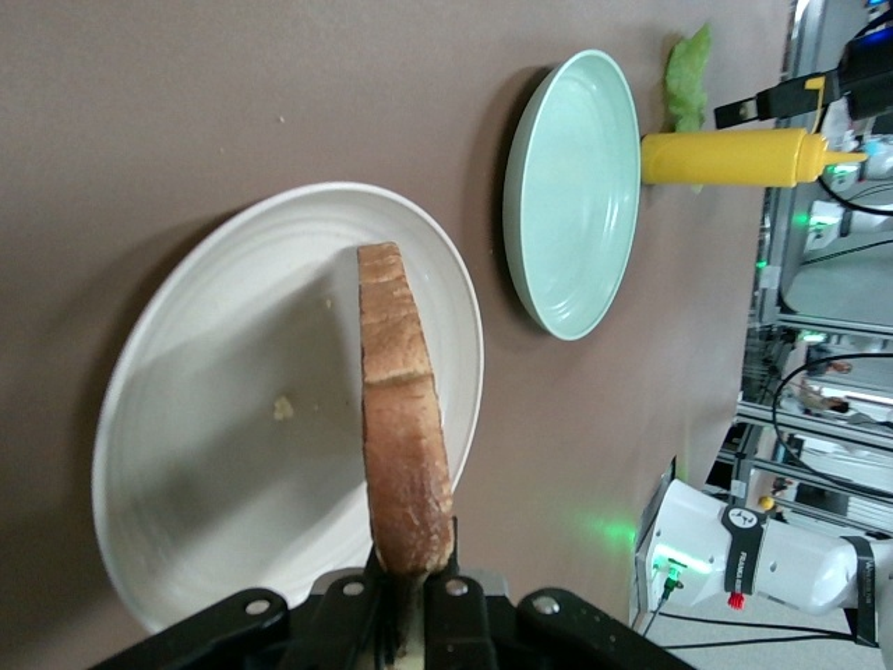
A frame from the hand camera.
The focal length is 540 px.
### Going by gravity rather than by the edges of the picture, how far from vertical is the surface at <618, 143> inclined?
roughly 62 degrees

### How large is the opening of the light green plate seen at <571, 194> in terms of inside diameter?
roughly 191 millimetres

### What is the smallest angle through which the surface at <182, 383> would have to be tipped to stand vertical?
roughly 80 degrees

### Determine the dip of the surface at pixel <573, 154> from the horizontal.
roughly 4 degrees

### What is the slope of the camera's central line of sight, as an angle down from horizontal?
roughly 36 degrees

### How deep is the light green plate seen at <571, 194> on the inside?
roughly 20 millimetres

